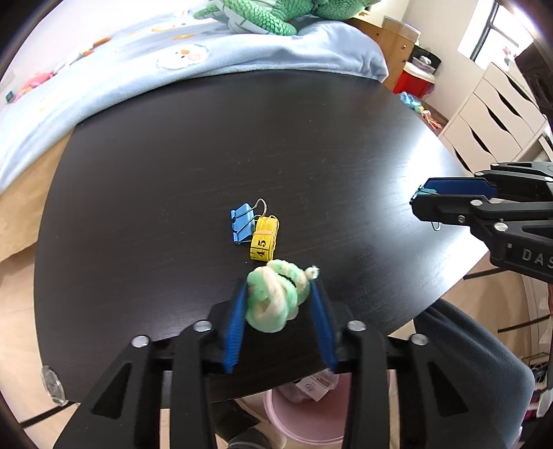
Based on the image, is the yellow measuring tape roll more than 1 inch across? No
Where the blue binder clip located at (242, 217) currently is, that's where the yellow measuring tape roll located at (263, 239) should go; what's the move in the camera's left/right, up/down and forward/back directions? [inches] 0.6 inches left, 0.6 inches up, 0.6 inches forward
